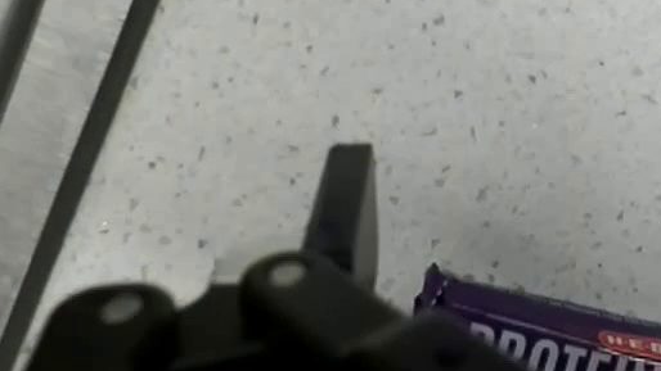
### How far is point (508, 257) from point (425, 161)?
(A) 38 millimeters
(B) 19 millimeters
(A) 38 millimeters

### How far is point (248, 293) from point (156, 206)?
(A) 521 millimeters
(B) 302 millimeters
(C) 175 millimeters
(C) 175 millimeters

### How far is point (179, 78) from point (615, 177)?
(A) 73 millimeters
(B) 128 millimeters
(B) 128 millimeters

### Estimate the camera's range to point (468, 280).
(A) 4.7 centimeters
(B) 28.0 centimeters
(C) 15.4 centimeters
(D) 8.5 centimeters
(B) 28.0 centimeters

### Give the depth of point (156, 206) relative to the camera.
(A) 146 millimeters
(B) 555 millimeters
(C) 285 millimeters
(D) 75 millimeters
(C) 285 millimeters

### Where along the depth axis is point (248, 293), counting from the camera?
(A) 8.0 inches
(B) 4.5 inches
(B) 4.5 inches

